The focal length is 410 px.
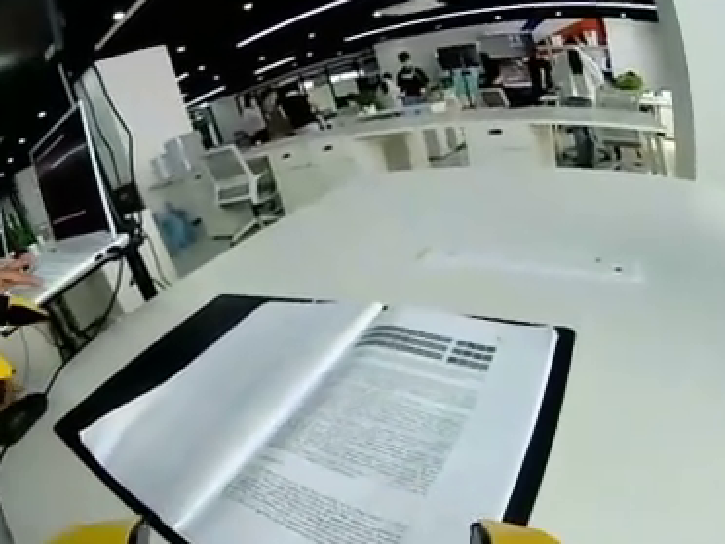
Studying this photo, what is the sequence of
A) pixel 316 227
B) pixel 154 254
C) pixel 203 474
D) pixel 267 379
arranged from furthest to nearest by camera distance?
1. pixel 154 254
2. pixel 316 227
3. pixel 267 379
4. pixel 203 474

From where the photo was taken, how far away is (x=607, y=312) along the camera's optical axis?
359 millimetres

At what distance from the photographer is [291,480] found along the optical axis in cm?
24.1

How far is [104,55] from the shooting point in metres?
3.663

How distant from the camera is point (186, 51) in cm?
461.9

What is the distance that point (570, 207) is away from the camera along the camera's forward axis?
651mm

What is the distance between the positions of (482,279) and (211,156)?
3349 mm

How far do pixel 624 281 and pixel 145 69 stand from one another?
5054mm

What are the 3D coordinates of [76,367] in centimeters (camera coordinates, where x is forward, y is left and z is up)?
(48.8, 41.9, -12.6)

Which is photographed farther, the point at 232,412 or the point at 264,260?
the point at 264,260

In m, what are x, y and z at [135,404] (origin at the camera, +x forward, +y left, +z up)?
(0.367, 0.237, -0.133)

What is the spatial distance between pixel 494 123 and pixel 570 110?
37.23 inches

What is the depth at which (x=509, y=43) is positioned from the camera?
4.276 meters

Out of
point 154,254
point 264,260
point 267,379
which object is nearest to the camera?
point 267,379

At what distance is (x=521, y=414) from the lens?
10.31 inches

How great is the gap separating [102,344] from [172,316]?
0.130 meters

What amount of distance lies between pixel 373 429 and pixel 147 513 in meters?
0.181

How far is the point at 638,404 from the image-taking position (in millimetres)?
246

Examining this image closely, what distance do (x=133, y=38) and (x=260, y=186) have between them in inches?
106.22

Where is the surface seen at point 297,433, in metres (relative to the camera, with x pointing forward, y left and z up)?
(0.282, 0.047, -0.118)

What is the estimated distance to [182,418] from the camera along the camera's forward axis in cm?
33.2

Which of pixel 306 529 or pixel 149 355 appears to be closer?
pixel 306 529

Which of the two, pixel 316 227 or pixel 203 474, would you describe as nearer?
pixel 203 474
